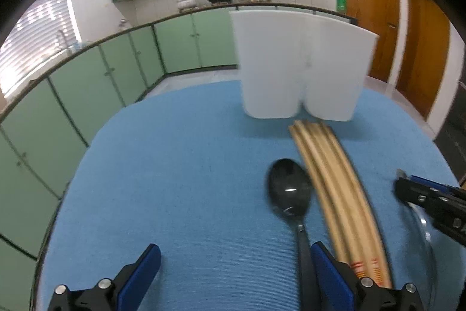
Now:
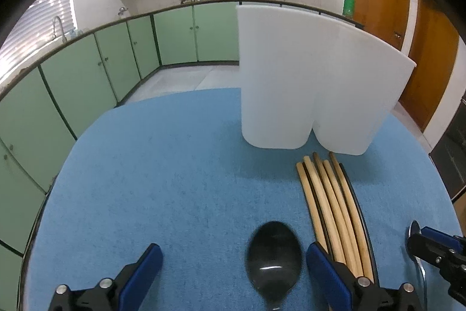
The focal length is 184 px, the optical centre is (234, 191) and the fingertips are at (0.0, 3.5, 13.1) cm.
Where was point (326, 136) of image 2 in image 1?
[313, 106]
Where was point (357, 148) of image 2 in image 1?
[342, 113]
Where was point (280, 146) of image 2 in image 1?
[276, 116]
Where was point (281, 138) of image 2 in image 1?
[276, 107]
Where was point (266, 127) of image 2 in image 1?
[264, 98]
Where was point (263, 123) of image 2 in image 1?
[261, 95]
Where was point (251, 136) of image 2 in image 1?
[253, 110]
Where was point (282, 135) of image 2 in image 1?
[277, 104]
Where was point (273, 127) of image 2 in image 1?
[269, 98]
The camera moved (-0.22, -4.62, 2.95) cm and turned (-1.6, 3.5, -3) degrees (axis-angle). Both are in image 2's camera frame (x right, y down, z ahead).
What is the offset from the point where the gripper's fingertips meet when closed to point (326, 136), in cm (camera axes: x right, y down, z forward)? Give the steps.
Same point in image 1: (313, 106)
Lens distortion: too large to triangulate
Estimated depth ≈ 15.1 cm
Right of the camera ≈ 8.6 cm
Down from the camera ≈ -5.1 cm
Offset = (right, down, depth) - fingertips = (8.6, -5.1, 15.1) - (0.0, 3.5, 13.1) = (8.6, -8.6, 2.0) cm
If I closed now, would that point be between the fingertips? no
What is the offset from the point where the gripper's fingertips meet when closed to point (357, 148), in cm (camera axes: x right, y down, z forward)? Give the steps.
Same point in image 1: (342, 113)
Lens distortion: too large to triangulate
Estimated depth ≈ 14.9 cm
Right of the camera ≈ 12.2 cm
Down from the camera ≈ -4.3 cm
Offset = (right, down, depth) - fingertips = (12.2, -4.3, 14.9) - (0.0, 3.5, 13.1) = (12.2, -7.8, 1.8) cm
If I closed now, would that point be between the fingertips? no
